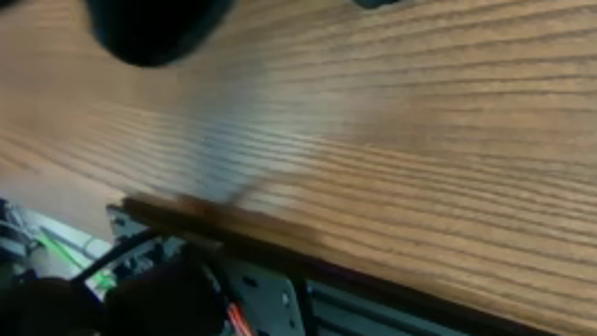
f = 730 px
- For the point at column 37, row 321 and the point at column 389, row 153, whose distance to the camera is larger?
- the point at column 37, row 321
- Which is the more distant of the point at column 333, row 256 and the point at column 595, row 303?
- the point at column 333, row 256
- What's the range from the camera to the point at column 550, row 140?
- 29.8 cm
